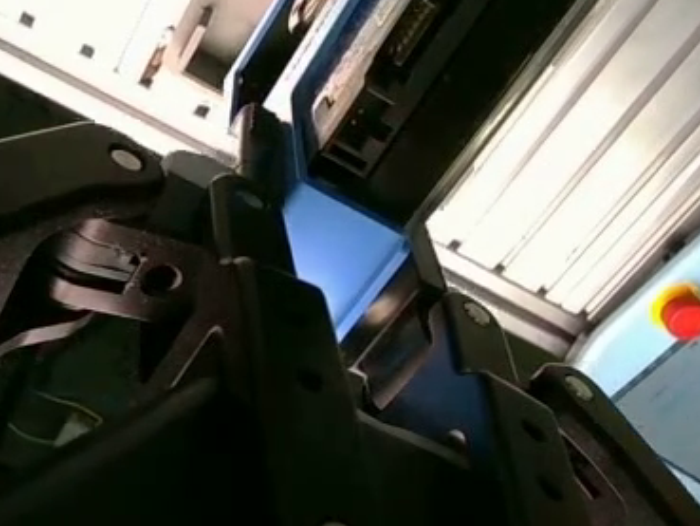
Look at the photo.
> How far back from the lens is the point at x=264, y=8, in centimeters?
43.2
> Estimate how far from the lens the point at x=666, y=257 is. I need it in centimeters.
54.0
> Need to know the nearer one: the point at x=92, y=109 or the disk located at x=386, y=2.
disk located at x=386, y=2
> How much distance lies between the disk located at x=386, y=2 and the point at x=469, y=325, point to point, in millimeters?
60
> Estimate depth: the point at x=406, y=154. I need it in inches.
5.4
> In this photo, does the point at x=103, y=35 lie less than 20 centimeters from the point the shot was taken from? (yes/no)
No.
